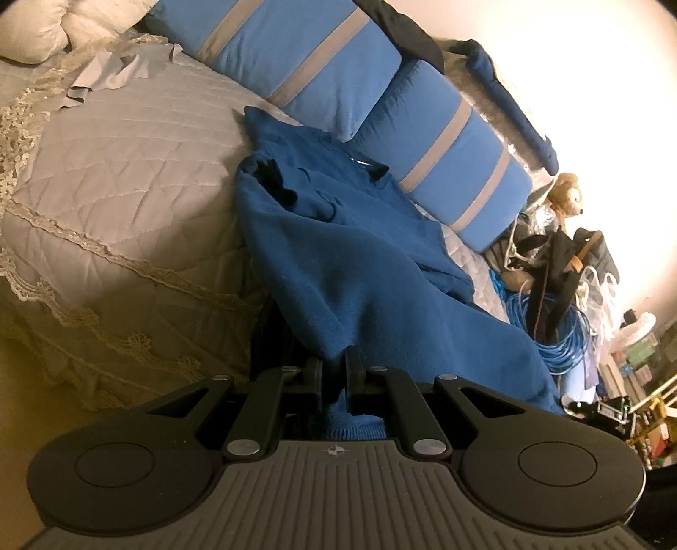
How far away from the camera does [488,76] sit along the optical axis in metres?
0.62

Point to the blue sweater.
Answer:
(364, 274)

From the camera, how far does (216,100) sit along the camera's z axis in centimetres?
42.7

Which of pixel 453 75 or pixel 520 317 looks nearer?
pixel 453 75

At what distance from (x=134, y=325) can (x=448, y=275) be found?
462 mm

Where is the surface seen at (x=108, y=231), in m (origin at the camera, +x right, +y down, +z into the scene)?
(-0.177, -0.038, 0.191)

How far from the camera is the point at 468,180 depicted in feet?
2.45

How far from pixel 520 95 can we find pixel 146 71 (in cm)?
96.0

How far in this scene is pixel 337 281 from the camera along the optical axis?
17.0cm

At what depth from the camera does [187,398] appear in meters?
0.08

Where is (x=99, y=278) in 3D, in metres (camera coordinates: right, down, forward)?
(-0.174, -0.002, 0.179)

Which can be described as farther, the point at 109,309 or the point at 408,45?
the point at 408,45

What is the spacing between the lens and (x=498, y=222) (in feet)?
2.76

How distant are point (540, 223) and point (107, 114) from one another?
3.681ft

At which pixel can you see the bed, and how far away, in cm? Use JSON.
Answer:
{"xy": [127, 169], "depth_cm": 22.3}

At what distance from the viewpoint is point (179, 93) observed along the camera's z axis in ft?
1.18

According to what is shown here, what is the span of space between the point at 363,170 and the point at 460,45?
1.910 feet

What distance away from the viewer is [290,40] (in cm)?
46.9

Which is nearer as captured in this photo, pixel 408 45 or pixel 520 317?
pixel 408 45
